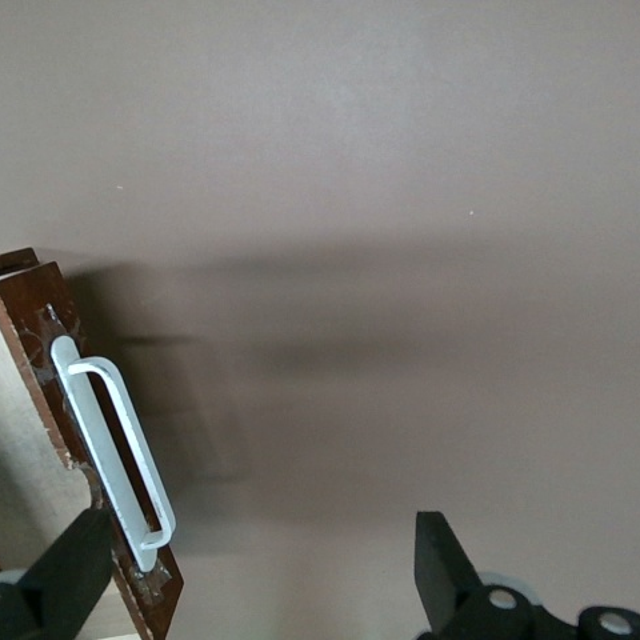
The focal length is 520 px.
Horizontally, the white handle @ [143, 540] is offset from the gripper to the left.
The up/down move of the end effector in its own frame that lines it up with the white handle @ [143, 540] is 16.8 centimetres down.
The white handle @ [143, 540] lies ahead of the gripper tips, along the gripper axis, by 24.3 centimetres.
